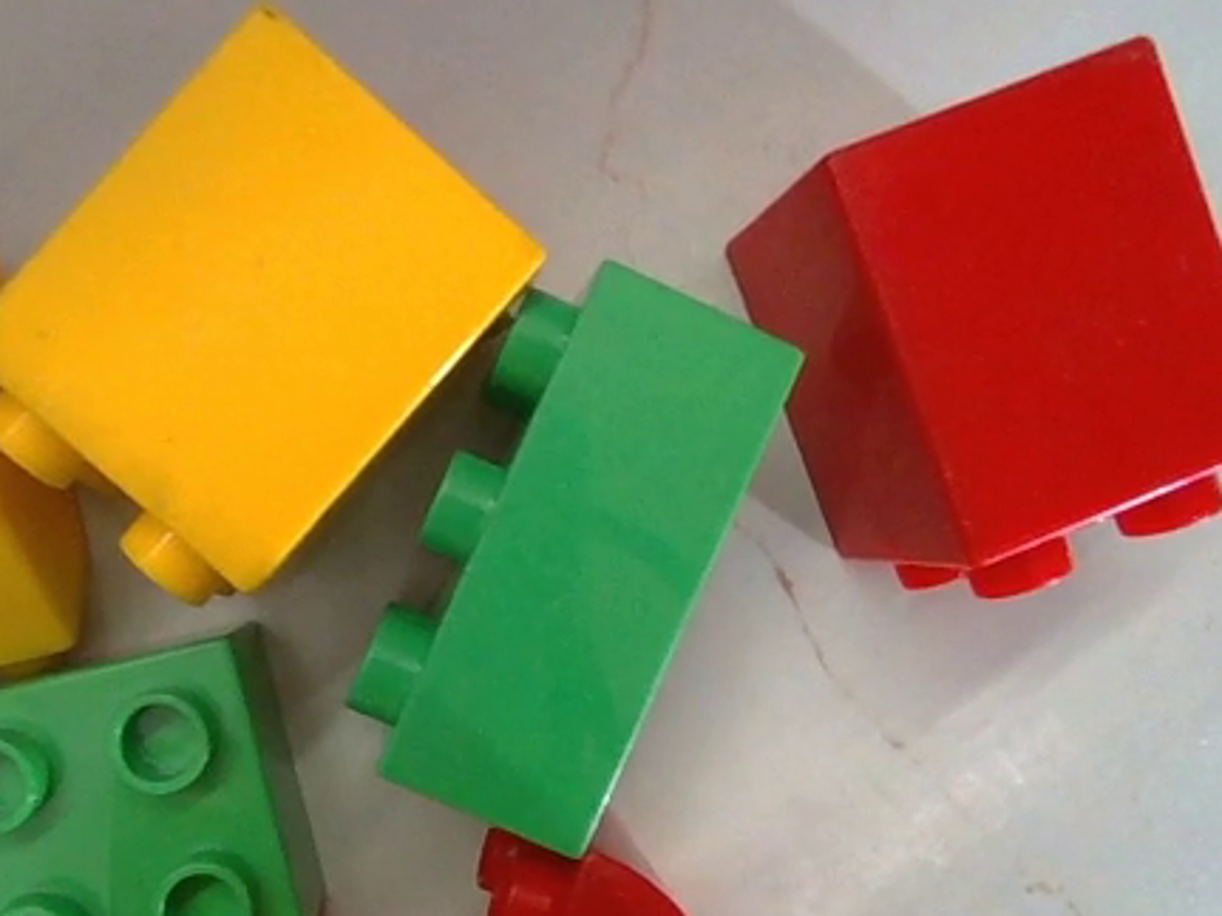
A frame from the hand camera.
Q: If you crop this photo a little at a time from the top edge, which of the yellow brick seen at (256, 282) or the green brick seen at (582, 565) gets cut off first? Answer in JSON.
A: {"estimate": "the yellow brick"}
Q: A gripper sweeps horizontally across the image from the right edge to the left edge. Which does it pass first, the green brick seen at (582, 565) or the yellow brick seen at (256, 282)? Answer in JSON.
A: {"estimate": "the green brick"}
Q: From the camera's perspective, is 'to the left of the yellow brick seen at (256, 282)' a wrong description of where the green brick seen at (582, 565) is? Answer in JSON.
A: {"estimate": "yes"}
